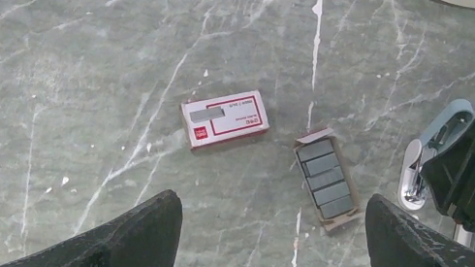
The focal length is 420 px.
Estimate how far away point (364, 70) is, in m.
0.423
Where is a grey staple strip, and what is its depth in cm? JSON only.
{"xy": [333, 208], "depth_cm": 38.0}
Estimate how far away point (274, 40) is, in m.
0.401
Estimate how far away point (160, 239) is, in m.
0.125
